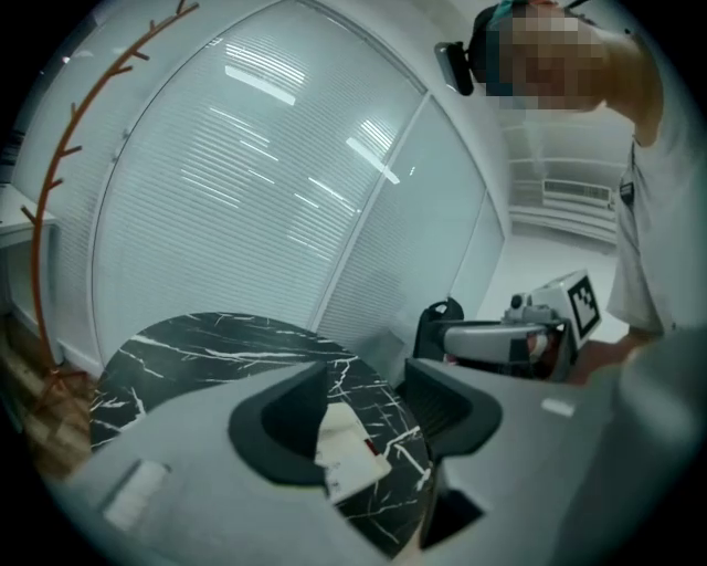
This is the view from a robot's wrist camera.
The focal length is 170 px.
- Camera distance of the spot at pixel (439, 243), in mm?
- 1213 millimeters
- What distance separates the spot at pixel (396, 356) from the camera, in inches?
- 52.8 inches
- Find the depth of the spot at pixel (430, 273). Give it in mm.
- 1255 millimeters
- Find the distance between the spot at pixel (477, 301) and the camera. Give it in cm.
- 222.0 centimeters
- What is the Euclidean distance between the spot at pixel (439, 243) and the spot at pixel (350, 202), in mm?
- 832 millimeters
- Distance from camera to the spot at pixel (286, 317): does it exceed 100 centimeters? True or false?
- False
